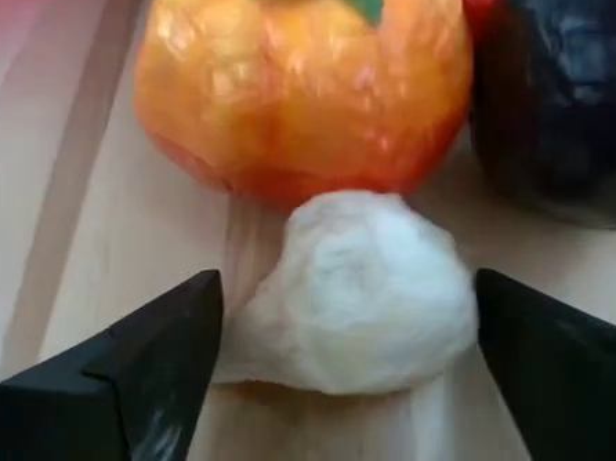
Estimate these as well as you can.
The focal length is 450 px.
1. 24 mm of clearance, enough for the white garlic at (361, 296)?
no
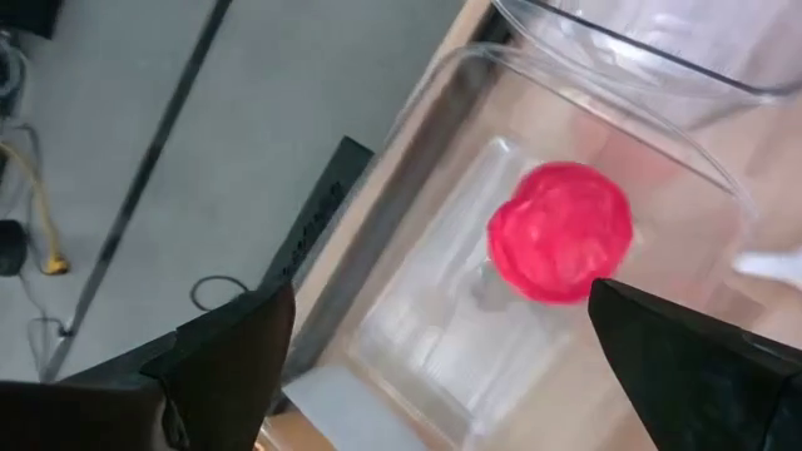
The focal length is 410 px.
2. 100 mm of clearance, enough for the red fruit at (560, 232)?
yes
